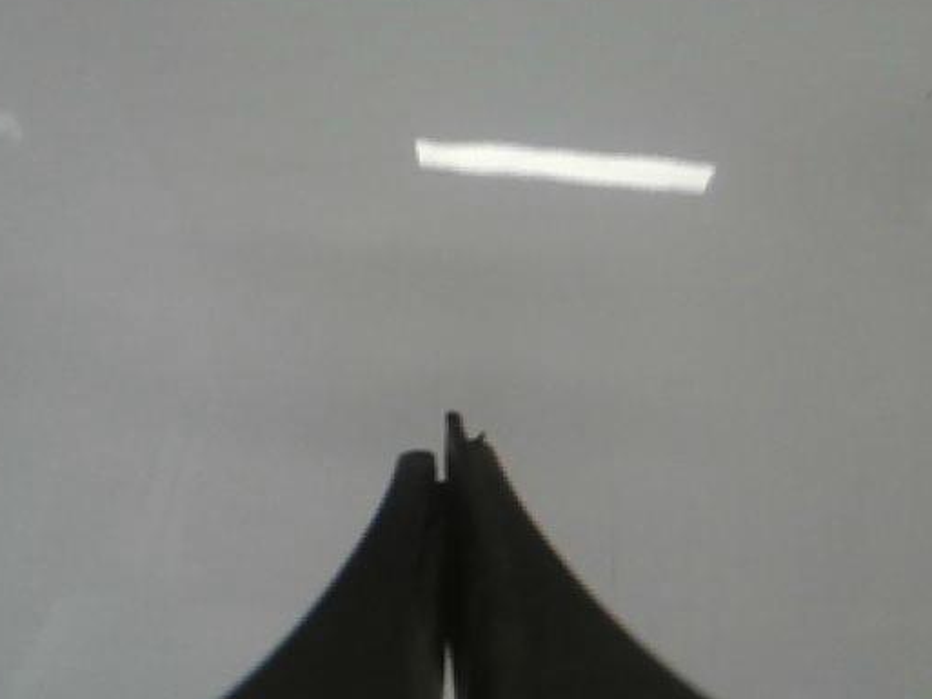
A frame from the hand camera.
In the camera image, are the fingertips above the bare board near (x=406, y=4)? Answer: No.
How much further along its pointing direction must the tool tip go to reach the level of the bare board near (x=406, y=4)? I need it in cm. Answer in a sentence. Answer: The remaining forward travel before the fingers are even with the bare board near (x=406, y=4) is 32.9 cm.
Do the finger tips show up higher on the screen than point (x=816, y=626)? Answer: Yes.
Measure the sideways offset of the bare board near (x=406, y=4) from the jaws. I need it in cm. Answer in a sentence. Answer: The off-center distance of the bare board near (x=406, y=4) from the gripper centerline is 1.8 cm to the left.
